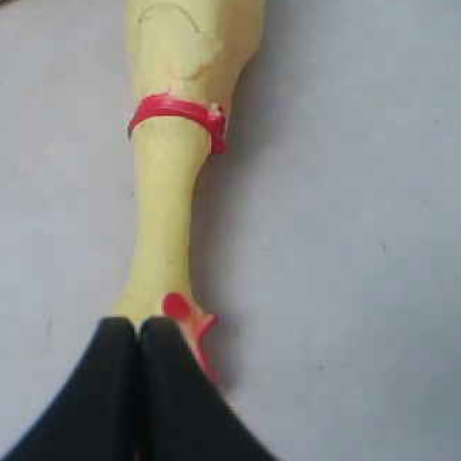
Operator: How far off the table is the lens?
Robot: 316 mm
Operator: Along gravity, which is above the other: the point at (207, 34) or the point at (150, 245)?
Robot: the point at (207, 34)
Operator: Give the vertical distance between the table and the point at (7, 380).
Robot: 0 mm
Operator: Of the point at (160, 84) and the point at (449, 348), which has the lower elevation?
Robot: the point at (449, 348)
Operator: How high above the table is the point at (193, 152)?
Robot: 52 mm
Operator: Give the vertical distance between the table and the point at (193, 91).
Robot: 68 mm
